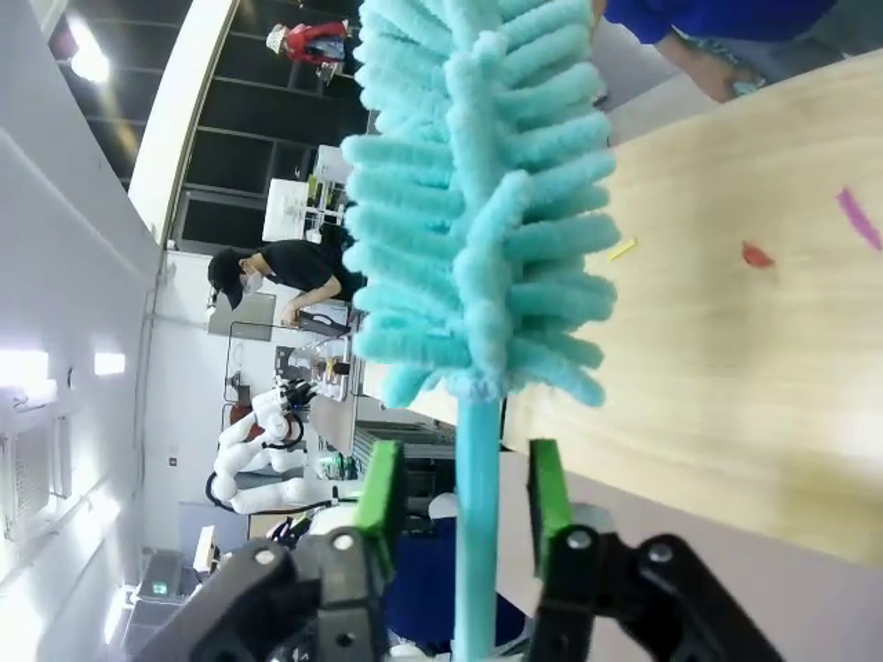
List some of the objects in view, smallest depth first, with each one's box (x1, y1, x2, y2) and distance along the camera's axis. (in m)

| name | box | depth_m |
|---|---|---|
| purple paper strip | [836, 188, 883, 251] | 0.140 |
| red paper scrap | [742, 241, 775, 269] | 0.184 |

